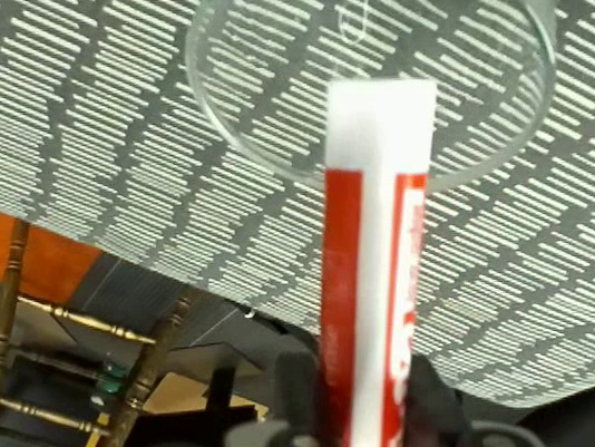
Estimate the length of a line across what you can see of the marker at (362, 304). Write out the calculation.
Physical span ~ 1.6 cm
Endpoints: (323, 301), (413, 308)
Span in the image = sqrt((413 - 323)**2 + (308 - 301)**2) = 90 px
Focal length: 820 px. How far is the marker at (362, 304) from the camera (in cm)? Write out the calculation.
Depth = focal length * physical span / span in the image = 820 * 1.6 / 90 = 14.6 cm
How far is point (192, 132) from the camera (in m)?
0.347
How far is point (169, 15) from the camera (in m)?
0.291
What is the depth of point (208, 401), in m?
2.069
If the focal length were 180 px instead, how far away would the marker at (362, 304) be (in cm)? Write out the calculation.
Depth = focal length * physical span / span in the image = 180 * 1.6 / 90 = 3.2 cm
